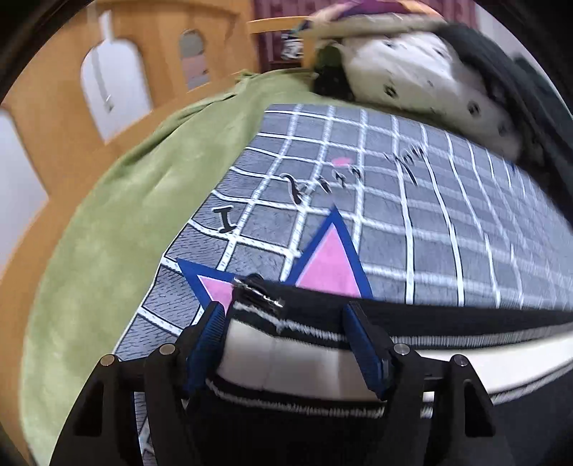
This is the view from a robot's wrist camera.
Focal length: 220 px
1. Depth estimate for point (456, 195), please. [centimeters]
16.8 centimeters
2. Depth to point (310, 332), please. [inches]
4.0 inches
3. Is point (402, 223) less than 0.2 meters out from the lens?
yes
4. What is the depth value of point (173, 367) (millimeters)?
61 millimeters
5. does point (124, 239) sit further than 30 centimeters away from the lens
no
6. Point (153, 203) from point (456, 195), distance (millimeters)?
298 millimeters
